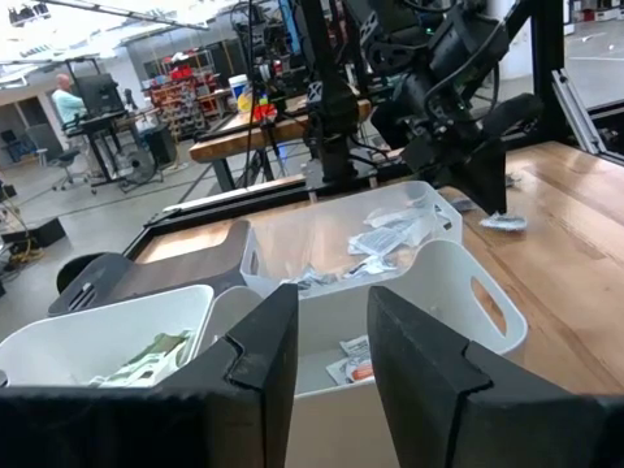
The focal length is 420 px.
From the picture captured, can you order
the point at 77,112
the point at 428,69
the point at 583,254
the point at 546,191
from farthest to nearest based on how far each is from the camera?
the point at 77,112 → the point at 546,191 → the point at 428,69 → the point at 583,254

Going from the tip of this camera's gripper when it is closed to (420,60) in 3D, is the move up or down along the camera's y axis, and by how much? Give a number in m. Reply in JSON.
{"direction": "up", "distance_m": 0.224}

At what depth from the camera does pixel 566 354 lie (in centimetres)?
30.2

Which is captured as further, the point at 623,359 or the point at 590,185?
the point at 590,185

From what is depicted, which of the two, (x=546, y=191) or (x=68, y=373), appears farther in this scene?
(x=546, y=191)

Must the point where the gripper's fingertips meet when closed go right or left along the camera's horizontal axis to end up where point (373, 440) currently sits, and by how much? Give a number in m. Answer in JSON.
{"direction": "right", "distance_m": 0.027}

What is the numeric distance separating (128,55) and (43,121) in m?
1.19

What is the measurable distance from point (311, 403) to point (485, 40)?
0.40 metres

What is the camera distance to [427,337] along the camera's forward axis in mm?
77

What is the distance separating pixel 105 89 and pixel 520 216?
4912mm

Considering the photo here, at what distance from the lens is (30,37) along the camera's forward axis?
4.12 meters

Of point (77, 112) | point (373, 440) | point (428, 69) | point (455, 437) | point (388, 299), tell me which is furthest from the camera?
point (77, 112)

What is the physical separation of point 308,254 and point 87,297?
0.893 feet

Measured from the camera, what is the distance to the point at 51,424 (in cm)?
3.3

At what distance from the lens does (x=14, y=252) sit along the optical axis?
12.200ft

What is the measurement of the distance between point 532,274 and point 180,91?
4750 mm

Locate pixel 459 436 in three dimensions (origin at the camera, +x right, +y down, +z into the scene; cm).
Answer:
(2.1, 2.9, 6.1)

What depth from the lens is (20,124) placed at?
445.3 centimetres

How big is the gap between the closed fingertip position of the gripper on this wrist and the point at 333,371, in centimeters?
24.8

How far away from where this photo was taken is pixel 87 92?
4407mm

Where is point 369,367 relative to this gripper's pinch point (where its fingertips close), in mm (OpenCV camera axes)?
(38, 85, 223)

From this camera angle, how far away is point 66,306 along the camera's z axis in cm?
43.2

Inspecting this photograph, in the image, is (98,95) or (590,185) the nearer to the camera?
(590,185)

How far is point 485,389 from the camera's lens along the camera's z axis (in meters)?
0.06

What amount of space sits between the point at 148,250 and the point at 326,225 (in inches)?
14.41

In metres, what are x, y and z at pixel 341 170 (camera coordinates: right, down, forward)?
(0.052, -0.113, 0.757)

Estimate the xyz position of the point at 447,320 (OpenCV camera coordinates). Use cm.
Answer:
(11.5, 7.3, 35.8)
